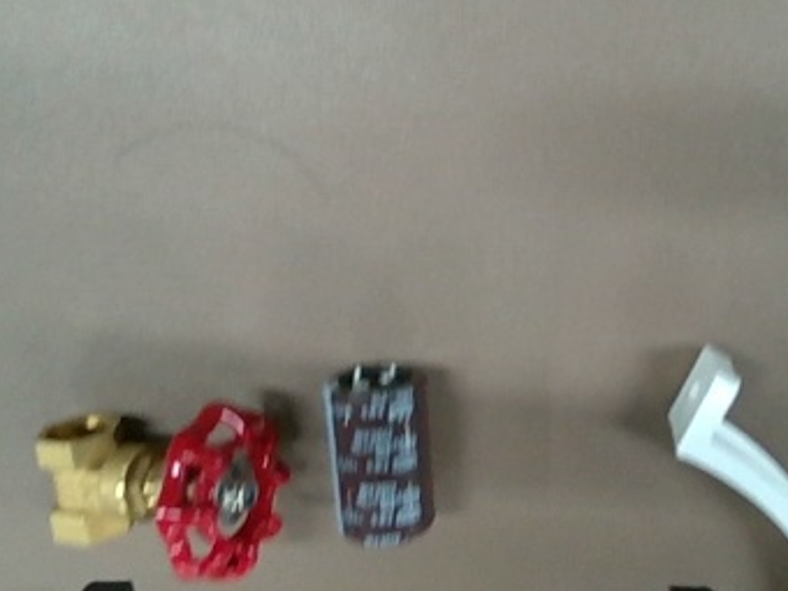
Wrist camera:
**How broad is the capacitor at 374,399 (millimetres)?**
27 mm

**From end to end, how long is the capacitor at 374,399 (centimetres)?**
5.2 cm

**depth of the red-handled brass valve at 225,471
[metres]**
0.248 m

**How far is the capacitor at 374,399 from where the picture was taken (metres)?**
0.247 m

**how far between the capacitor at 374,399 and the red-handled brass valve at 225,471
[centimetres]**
4.6 cm

